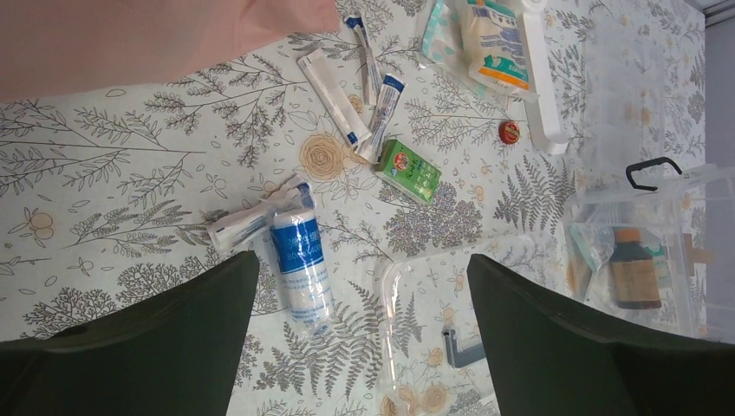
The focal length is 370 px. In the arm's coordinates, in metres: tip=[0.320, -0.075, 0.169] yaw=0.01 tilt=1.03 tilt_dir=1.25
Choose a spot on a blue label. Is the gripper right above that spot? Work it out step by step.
Blue label: pixel (297, 242)
Spot straight below the gripper: (274, 249)
Error right in the image: about 0.014 m
Error up in the image: about 0.006 m
Image right, in the arm's axes = (cos(yaw), sin(yaw)) = (cos(0.01), sin(0.01)) = (1.000, 0.010)
Image up, in the arm's axes = (-sin(yaw), cos(yaw)) = (-0.010, 1.000)
Move = error right * image right + error up * image up = 0.014 * (1.000, 0.010) + 0.006 * (-0.010, 1.000) = (0.014, 0.006) m
New position = tip + move = (0.320, -0.075) + (0.014, 0.006) = (0.334, -0.069) m
Length of the move = sqrt(0.014^2 + 0.006^2) = 0.015 m
Lined up (within 0.02 m)? 0.015 < 0.02, so yes
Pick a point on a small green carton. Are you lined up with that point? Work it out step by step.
Small green carton: pixel (404, 169)
Spot straight below the gripper: (274, 249)
Error right in the image: about 0.114 m
Error up in the image: about 0.070 m
Image right, in the arm's axes = (cos(yaw), sin(yaw)) = (cos(0.01), sin(0.01)) = (1.000, 0.010)
Image up, in the arm's axes = (-sin(yaw), cos(yaw)) = (-0.010, 1.000)
Move = error right * image right + error up * image up = 0.114 * (1.000, 0.010) + 0.070 * (-0.010, 1.000) = (0.113, 0.071) m
New position = tip + move = (0.320, -0.075) + (0.113, 0.071) = (0.433, -0.004) m
Length of the move = sqrt(0.113^2 + 0.071^2) = 0.133 m
Lined up (within 0.02 m)? 0.133 >= 0.02, so no
